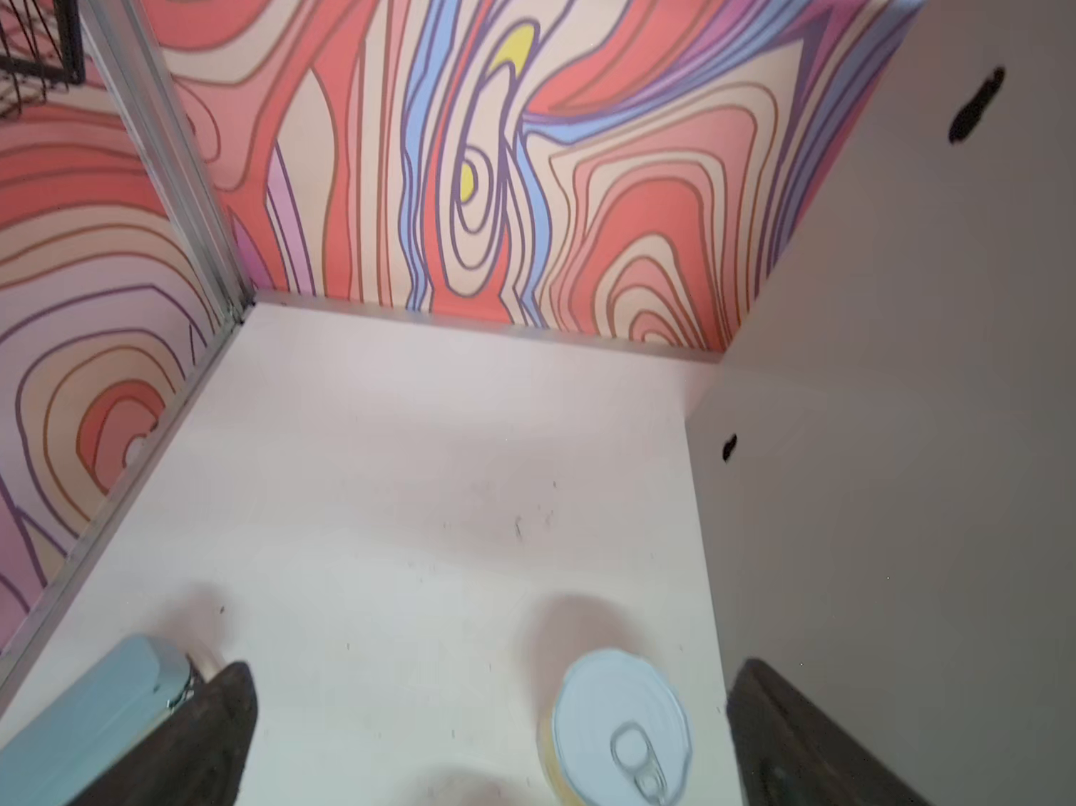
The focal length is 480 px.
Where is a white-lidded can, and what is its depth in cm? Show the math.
Pixel: (615, 728)
Endpoints: (550, 711), (688, 767)
Size in the image = sqrt((688 - 550)**2 + (767 - 711)**2) = 149 px
Actual size ~ 7.4 cm
Depth = focal length * actual size / size in the image = 480 * 7.4 / 149 = 23.8 cm
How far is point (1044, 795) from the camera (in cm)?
13.9
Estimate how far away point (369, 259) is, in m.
0.517
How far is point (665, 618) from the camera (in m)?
0.348
